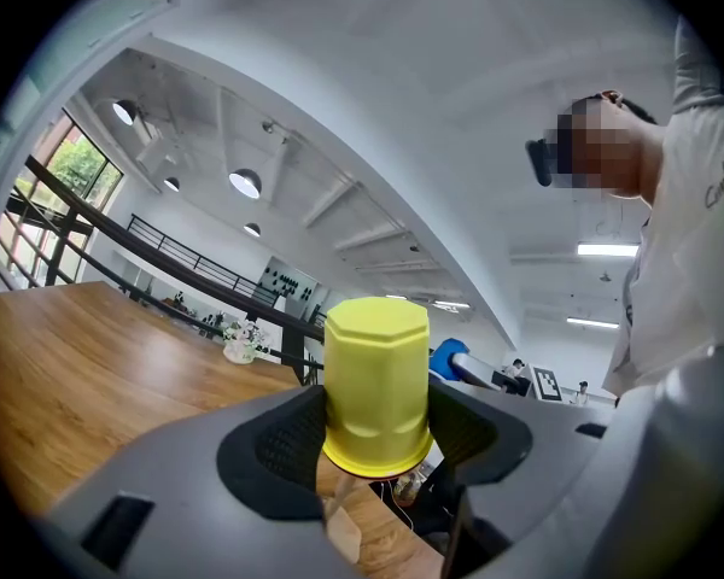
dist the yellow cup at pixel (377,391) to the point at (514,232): 12 feet
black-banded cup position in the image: black-banded cup not visible
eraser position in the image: no eraser in view
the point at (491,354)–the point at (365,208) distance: 18 feet
